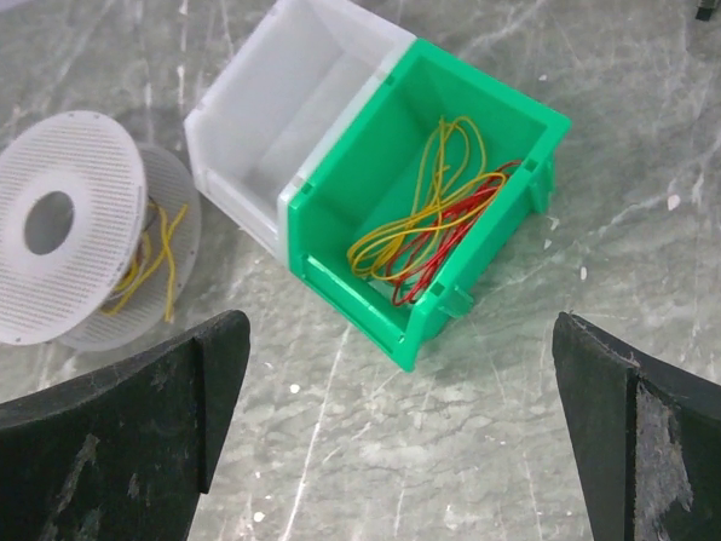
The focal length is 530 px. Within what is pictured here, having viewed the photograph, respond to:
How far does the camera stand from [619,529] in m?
0.10

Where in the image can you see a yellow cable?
(165, 249)

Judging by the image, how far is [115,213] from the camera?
42.9cm

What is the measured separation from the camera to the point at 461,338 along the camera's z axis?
1.195 ft

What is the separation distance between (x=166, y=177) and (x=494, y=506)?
0.40 metres

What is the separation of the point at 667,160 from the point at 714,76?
0.225 feet

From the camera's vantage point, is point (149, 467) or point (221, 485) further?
point (221, 485)

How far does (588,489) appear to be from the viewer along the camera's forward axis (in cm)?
11.5

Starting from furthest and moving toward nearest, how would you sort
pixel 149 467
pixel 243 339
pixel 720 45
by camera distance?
1. pixel 720 45
2. pixel 243 339
3. pixel 149 467

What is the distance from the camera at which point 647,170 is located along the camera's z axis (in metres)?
0.34

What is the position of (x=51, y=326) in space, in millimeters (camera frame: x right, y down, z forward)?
(-235, 42, 428)

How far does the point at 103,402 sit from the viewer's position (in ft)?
0.30

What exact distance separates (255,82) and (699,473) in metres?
0.41

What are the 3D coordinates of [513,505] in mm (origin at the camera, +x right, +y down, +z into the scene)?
(98, 150, 328)

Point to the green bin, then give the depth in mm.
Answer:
(351, 282), 365 mm

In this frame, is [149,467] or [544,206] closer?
[149,467]

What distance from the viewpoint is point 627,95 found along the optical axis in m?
0.35

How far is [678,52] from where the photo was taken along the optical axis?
1.132 ft

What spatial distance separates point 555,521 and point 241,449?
0.768ft
